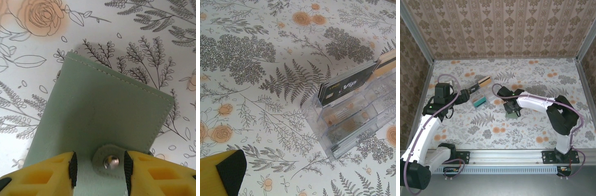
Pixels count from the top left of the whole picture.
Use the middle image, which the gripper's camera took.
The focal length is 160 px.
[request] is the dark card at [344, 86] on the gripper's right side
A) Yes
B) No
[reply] A
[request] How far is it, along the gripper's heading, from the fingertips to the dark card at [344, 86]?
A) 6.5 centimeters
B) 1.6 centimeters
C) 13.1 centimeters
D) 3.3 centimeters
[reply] C
